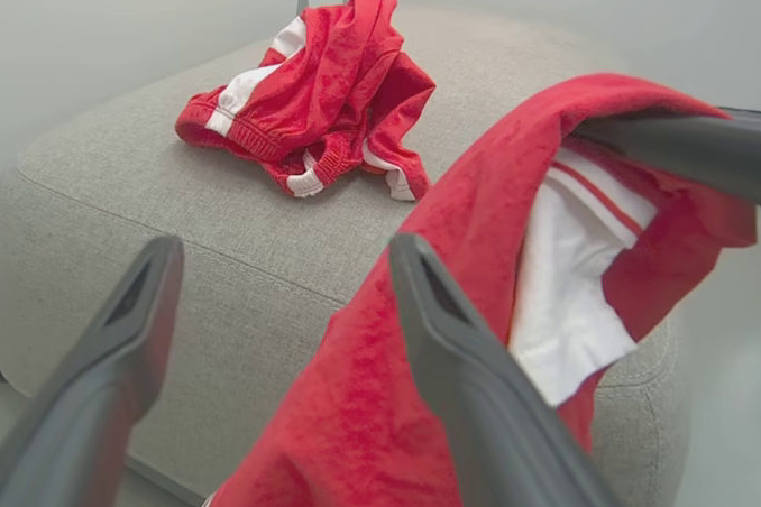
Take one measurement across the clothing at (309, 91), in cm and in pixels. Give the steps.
Real span ≈ 14.8 cm
Edge pixels: (217, 89), (429, 95)
Span in the image = √((429 − 217)² + (95 − 89)²) = 212 px
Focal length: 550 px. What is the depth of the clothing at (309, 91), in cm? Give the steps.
Distance = focal length × real span / span in the image = 550 × 14.8 / 212 = 38.4 cm
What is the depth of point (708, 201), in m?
0.16
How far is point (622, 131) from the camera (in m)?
0.16
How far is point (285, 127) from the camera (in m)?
0.38
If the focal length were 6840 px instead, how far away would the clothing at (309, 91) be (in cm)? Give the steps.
Distance = focal length × real span / span in the image = 6840 × 14.8 / 212 = 477.5 cm
